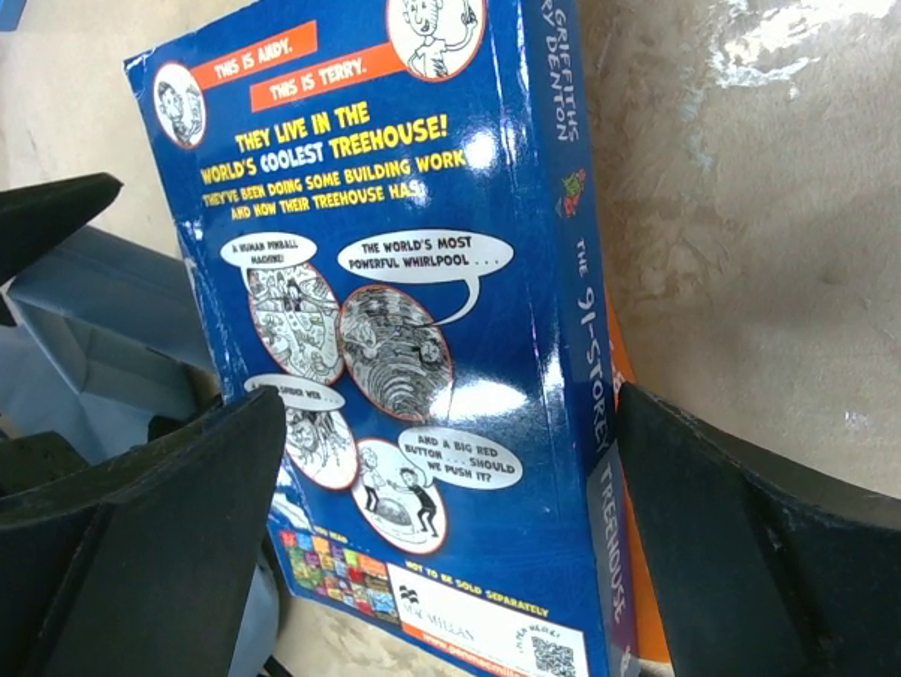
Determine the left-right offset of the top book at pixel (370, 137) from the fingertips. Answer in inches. 0.7 in left, more or less.
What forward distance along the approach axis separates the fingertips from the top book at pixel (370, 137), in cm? 3.6 cm forward.
